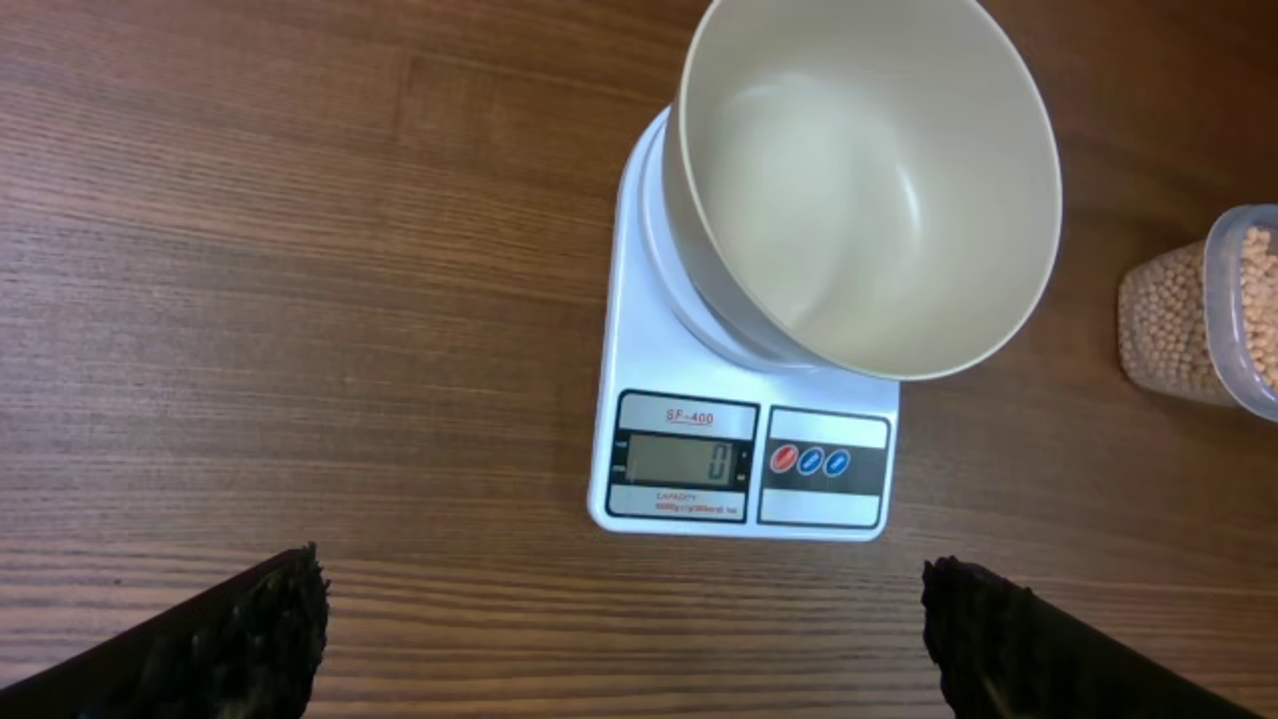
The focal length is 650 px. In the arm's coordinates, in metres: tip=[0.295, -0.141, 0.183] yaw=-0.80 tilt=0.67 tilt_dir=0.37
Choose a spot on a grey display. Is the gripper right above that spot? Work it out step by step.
Grey display: at (675, 460)
Where the gripper would land: (505, 504)
Offset right in the picture ≈ 0.072 m
Offset up in the picture ≈ 0.019 m
Picture right, in the arm's axes = (cos(yaw), sin(yaw)) = (cos(-0.80), sin(-0.80)) = (0.697, -0.717)
Picture up, in the arm's axes = (-sin(yaw), cos(yaw)) = (0.717, 0.697)
Move = offset right · picture right + offset up · picture up = 0.072 · (0.697, -0.717) + 0.019 · (0.717, 0.697) = (0.064, -0.038) m
New position = tip + move = (0.295, -0.141) + (0.064, -0.038) = (0.359, -0.179) m
Distance to move = √(0.064² + (-0.038)²) = 0.074 m
Lined up (within 0.02 m)? 0.074 ≥ 0.02, so no
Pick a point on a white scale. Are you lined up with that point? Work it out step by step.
White scale: at (743, 436)
Where the gripper would land: (505, 504)
Offset right in the picture ≈ 0.104 m
Offset up in the picture ≈ 0.031 m
Picture right, in the arm's axes = (cos(yaw), sin(yaw)) = (cos(-0.80), sin(-0.80)) = (0.697, -0.717)
Picture up, in the arm's axes = (-sin(yaw), cos(yaw)) = (0.717, 0.697)
Move = offset right · picture right + offset up · picture up = 0.104 · (0.697, -0.717) + 0.031 · (0.717, 0.697) = (0.095, -0.053) m
New position = tip + move = (0.295, -0.141) + (0.095, -0.053) = (0.390, -0.194) m
Distance to move = √(0.095² + (-0.053)²) = 0.109 m
Lined up (within 0.02 m)? 0.109 ≥ 0.02, so no
